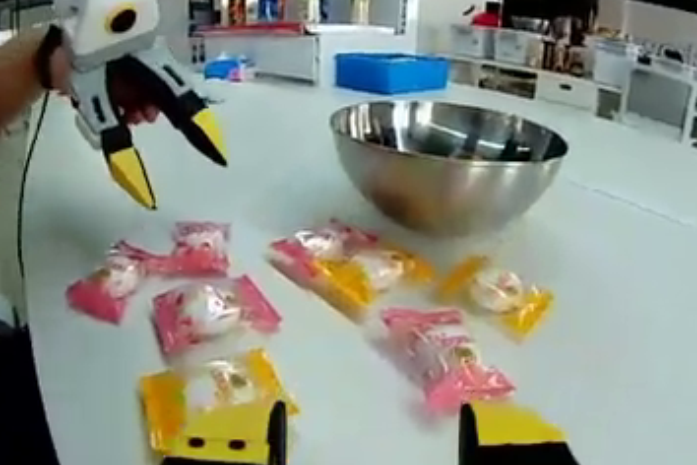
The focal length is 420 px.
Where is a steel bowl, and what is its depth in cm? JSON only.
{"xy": [445, 168], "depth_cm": 25.9}
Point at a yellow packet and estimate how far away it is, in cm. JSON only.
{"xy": [491, 290], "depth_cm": 25.4}
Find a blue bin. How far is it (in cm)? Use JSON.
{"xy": [380, 73], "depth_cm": 97.2}
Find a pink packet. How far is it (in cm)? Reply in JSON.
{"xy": [197, 312], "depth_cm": 21.8}
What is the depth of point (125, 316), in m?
0.228
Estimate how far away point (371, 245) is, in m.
0.300
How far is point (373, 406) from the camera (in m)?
0.188
